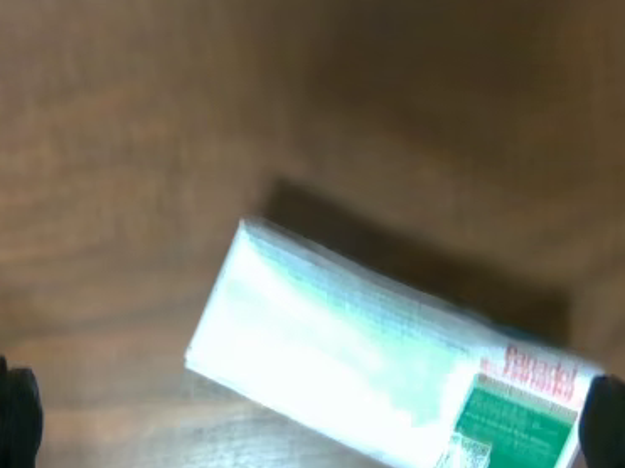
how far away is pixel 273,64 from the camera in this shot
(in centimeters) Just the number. 19.6
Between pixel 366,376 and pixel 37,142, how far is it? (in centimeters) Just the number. 14.9
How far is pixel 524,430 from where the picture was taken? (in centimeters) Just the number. 16.2
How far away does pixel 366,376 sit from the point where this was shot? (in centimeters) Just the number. 16.6
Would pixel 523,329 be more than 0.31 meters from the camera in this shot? Nope.
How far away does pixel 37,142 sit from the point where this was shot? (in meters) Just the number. 0.206
